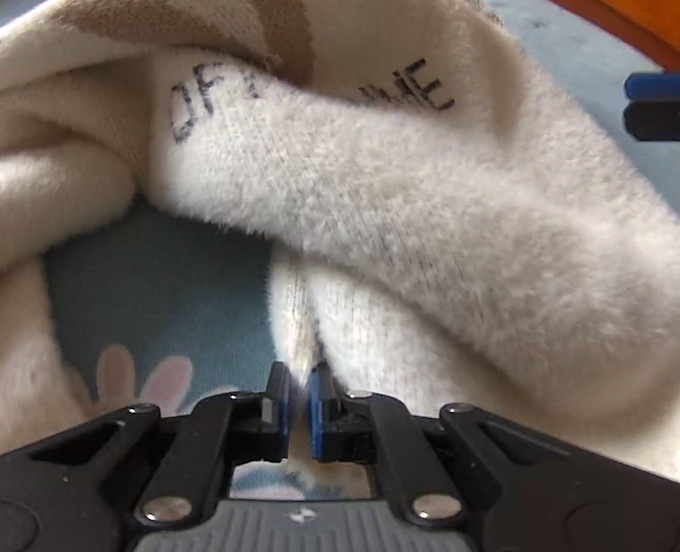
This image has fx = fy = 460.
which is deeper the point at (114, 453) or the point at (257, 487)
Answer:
The point at (257, 487).
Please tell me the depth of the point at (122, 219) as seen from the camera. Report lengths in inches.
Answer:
8.6 in.
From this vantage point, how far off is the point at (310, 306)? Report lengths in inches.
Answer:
5.9 in.
